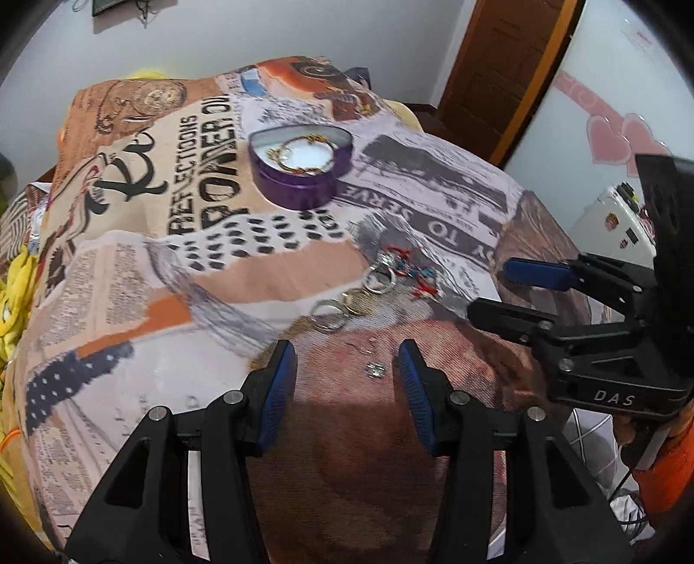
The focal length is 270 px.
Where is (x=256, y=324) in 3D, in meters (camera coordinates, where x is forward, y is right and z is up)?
(0.129, -0.047, -0.023)

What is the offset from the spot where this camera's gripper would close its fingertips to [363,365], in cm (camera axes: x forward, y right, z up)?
(0.6, 0.8, -1.1)

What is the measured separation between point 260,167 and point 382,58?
5.829 ft

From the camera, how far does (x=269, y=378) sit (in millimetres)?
87

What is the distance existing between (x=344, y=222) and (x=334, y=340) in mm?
97

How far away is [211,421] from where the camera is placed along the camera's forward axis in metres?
0.062

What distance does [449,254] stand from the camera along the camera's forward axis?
19.3 centimetres

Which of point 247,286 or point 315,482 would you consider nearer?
point 315,482

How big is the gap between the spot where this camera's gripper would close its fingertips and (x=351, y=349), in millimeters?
12

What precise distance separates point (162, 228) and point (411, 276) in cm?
19.3

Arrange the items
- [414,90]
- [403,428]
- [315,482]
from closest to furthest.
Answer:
[315,482] → [403,428] → [414,90]

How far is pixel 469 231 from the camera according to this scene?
206 millimetres

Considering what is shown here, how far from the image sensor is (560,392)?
7.7 cm

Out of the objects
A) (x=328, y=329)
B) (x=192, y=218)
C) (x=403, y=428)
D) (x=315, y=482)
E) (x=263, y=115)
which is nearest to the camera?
(x=315, y=482)

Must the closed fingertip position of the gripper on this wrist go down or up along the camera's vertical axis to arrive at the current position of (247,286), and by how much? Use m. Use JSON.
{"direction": "up", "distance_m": 0.031}

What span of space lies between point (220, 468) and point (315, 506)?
0.062m

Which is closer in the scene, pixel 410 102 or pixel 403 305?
pixel 403 305

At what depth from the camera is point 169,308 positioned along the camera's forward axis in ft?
0.384

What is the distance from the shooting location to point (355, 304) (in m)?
0.162

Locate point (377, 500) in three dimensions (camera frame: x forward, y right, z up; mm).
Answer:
(87, 13, -97)

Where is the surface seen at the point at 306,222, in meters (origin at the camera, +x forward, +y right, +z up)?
(0.201, -0.032, 0.044)

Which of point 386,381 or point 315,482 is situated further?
point 386,381

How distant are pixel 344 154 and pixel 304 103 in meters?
0.209

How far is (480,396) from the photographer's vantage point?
12.4cm

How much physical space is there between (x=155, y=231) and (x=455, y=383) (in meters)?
0.231

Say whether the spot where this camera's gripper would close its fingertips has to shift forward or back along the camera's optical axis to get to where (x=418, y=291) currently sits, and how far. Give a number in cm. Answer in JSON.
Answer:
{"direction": "forward", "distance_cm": 4.1}

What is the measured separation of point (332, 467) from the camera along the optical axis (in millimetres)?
95
